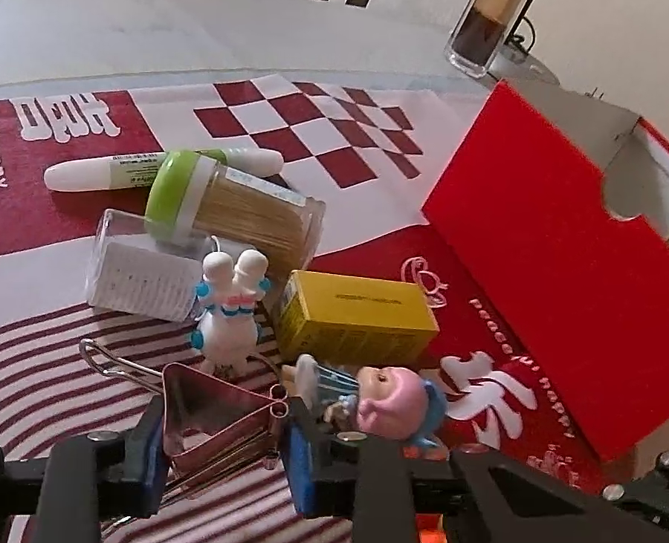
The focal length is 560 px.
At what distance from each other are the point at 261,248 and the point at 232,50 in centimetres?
27.0

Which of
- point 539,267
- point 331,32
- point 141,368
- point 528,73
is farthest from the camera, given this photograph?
point 528,73

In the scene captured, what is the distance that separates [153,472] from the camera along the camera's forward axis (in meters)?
0.10

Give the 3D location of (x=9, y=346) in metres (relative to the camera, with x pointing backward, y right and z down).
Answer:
(-0.194, -0.128, 0.030)

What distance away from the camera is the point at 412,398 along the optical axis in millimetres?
228

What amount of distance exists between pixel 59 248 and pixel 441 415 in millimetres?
191

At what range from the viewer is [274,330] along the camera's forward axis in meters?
0.26

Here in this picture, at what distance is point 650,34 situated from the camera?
2.554 feet

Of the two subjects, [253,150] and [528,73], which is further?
[528,73]

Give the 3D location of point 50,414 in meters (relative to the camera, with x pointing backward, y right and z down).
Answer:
(-0.184, -0.104, 0.054)

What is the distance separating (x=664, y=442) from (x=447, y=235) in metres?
0.23

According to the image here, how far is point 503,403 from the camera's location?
0.28m

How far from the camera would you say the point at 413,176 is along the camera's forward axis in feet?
1.34

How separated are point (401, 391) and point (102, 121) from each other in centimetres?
23.7

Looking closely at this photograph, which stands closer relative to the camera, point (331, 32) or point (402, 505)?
point (402, 505)

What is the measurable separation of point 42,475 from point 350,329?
0.556ft

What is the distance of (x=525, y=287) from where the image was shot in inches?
12.54

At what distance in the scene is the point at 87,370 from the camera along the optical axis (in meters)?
0.20

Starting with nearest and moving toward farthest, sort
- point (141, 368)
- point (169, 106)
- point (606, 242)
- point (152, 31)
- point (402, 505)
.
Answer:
point (402, 505) < point (141, 368) < point (606, 242) < point (169, 106) < point (152, 31)

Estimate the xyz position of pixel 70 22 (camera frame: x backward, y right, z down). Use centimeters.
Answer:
(-38.5, -20.7, -20.7)

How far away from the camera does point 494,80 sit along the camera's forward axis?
72.6 centimetres

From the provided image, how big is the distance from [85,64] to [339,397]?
0.967 ft
